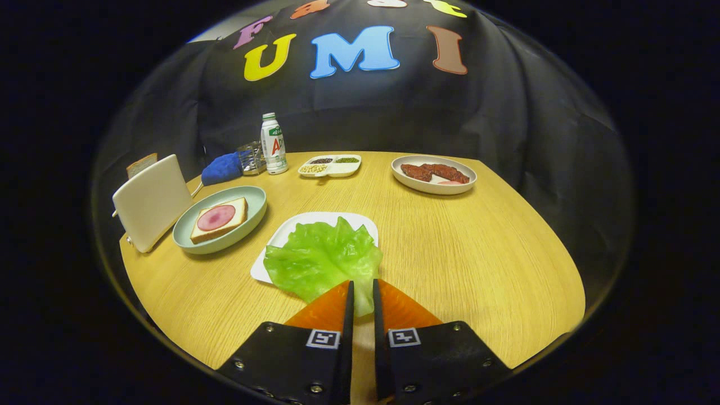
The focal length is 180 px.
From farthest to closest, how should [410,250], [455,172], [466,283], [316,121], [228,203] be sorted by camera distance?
[316,121] → [455,172] → [228,203] → [410,250] → [466,283]

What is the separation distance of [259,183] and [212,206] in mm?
160

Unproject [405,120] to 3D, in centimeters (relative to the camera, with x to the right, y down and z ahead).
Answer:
(14.1, -35.4, 55.7)

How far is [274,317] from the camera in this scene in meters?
0.142

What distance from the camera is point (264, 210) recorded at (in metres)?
0.285

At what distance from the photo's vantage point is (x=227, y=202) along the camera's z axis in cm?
31.1

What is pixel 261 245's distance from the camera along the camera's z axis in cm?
24.1

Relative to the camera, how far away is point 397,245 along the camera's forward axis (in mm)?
241

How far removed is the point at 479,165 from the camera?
0.534 metres

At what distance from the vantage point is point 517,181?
0.533 metres

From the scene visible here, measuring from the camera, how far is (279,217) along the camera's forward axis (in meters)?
0.305

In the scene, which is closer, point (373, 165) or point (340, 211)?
point (340, 211)

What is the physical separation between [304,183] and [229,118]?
0.859 metres

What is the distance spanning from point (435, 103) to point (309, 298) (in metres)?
0.688

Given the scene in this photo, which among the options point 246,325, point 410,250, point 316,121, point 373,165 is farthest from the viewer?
point 316,121

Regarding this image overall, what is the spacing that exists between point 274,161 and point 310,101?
36.3 cm

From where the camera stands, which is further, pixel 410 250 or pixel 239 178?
pixel 239 178

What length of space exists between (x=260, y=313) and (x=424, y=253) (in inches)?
8.51

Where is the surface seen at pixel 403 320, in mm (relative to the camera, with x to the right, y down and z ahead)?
(22, 73, 87)

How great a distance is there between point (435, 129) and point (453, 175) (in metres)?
0.263

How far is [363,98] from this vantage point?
21.72 inches

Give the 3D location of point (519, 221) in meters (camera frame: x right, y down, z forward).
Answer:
(0.304, 0.026, 0.266)

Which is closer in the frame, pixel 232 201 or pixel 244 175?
pixel 232 201
